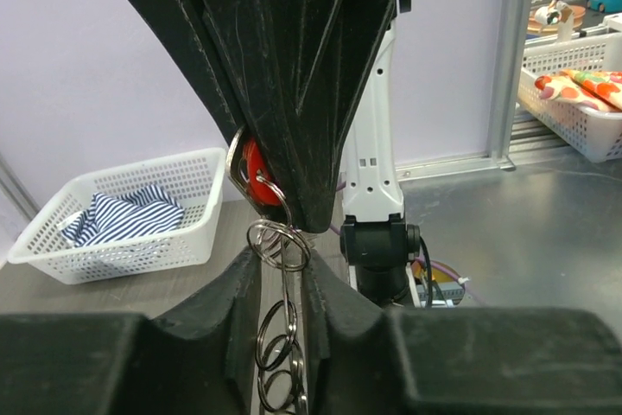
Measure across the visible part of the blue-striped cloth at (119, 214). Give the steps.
Actual size ≈ 20.4 cm
Endpoints: (71, 223), (178, 204)
Size in the image = √((178 - 71)² + (223 - 204)²) = 109 px
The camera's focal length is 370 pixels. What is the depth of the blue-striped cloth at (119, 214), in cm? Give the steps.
Distance from the camera = focal length · actual size / size in the image = 370 · 20.4 / 109 = 69.2 cm
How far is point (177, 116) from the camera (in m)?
0.719
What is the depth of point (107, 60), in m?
0.663
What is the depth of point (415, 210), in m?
0.629
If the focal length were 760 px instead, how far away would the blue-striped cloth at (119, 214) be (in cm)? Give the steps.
Distance from the camera = focal length · actual size / size in the image = 760 · 20.4 / 109 = 142.2 cm
